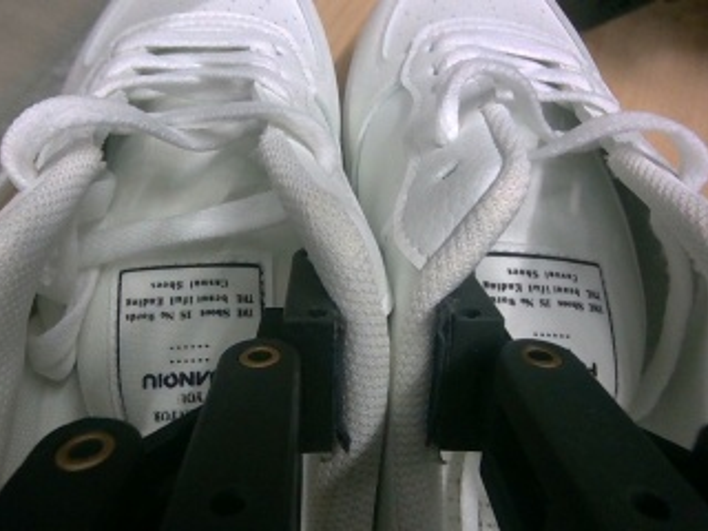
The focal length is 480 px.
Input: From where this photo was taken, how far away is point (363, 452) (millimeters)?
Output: 87 mm
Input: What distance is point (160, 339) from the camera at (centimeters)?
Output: 11.7 cm
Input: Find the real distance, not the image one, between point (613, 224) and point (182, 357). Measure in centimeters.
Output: 12.4 cm
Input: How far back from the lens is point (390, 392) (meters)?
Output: 0.089 m
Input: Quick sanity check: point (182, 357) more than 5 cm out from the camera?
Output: yes
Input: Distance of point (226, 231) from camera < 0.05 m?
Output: no
